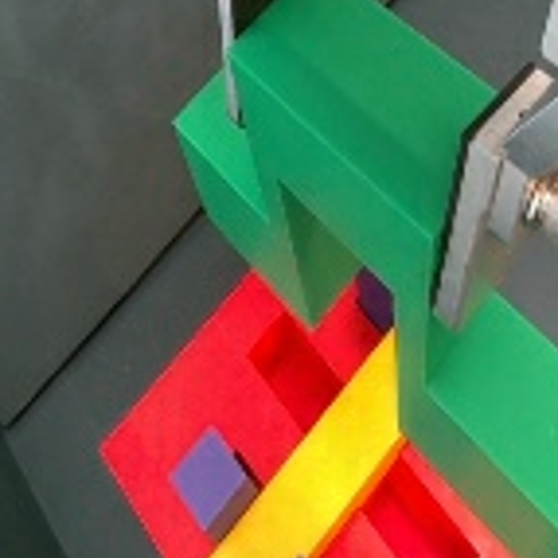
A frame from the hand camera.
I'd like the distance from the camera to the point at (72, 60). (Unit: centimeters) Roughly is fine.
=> 45 centimeters.
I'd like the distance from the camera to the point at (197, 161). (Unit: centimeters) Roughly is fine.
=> 24 centimeters.
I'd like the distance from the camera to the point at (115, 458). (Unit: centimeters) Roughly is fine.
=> 39 centimeters.
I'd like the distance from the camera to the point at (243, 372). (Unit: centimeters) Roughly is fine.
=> 39 centimeters.
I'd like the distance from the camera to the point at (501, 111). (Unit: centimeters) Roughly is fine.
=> 11 centimeters.
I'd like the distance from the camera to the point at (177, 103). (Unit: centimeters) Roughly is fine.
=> 48 centimeters.
